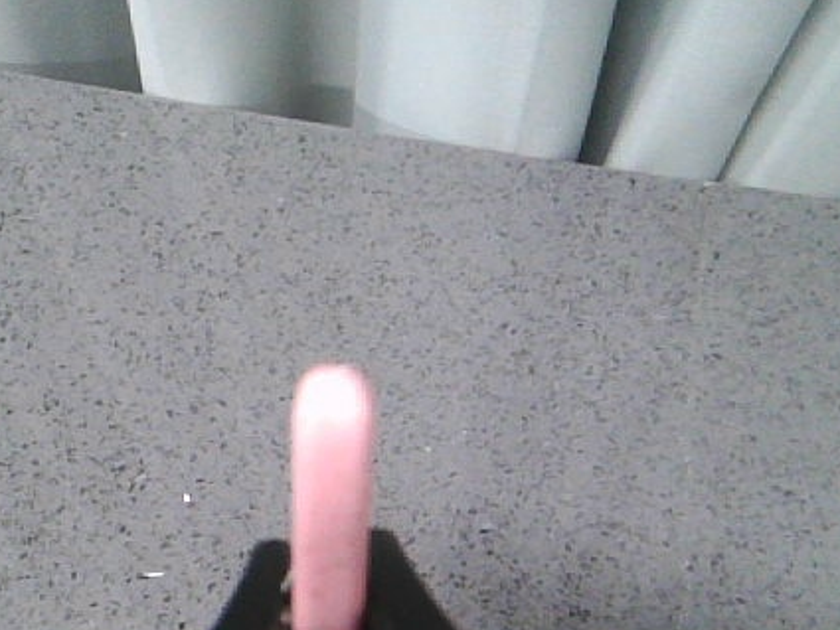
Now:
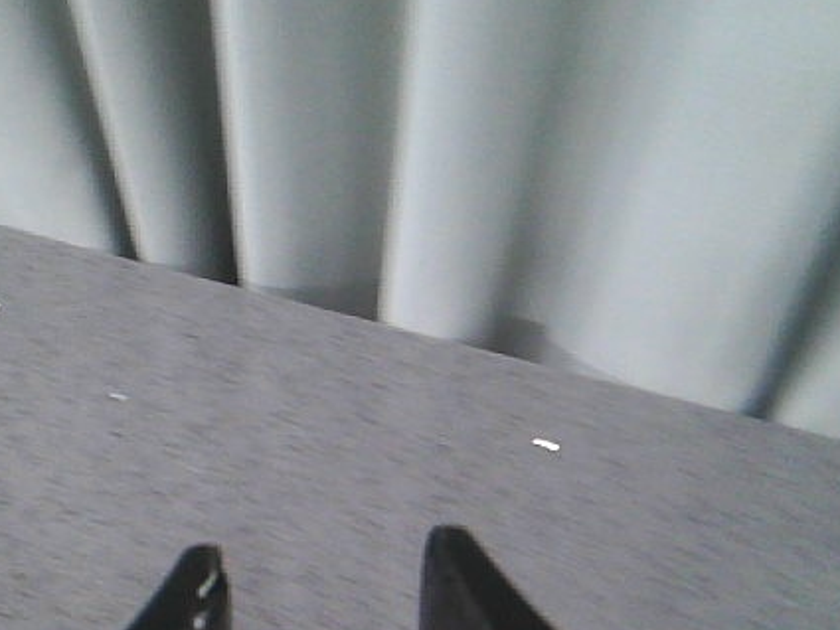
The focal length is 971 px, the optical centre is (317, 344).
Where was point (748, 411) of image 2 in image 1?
[570, 158]
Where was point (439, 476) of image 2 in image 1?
[207, 268]
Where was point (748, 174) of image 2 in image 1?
out of view
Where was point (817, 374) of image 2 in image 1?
[647, 98]
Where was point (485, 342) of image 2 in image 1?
[270, 108]
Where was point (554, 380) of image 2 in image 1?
[347, 142]
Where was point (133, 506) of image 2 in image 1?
out of view
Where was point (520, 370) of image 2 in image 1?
[307, 134]
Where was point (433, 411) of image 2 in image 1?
[201, 192]
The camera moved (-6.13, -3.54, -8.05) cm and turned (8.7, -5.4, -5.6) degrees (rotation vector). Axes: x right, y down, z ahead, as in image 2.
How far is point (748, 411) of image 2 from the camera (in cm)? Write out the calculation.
Match in image 1: (570, 158)
Lens distortion: small
Corrected for the turn = (570, 158) rotated by (-8.7, 5.4, 5.6) degrees = (676, 335)
Disparity in y = 335 - 411 = -76 px
Pixels from centre = 335 - 344 = -9 px
Depth = (focal length * move down - pixels from centre * move ahead) / disparity = (971 * (-3.54) - (-9) * (-8.05)) / (-76) = (-3437.34 - 72.45) / (-76) = -3509.79 / (-76) = 46.2 cm
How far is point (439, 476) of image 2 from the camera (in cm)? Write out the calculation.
Match in image 1: (207, 268)
Lens distortion: small
Corrected for the turn = (207, 268) rotated by (-8.7, 5.4, 5.6) degrees = (300, 410)
Disparity in x = 300 - 439 = -139 px
Pixels from centre = 300 - 317 = -17 px
Depth = (focal length * move right - pixels from centre * move ahead) / disparity = (971 * (-6.13) - (-17) * (-8.05)) / (-139) = (-5952.23 - 136.85) / (-139) = -6089.08 / (-139) = 43.8 cm
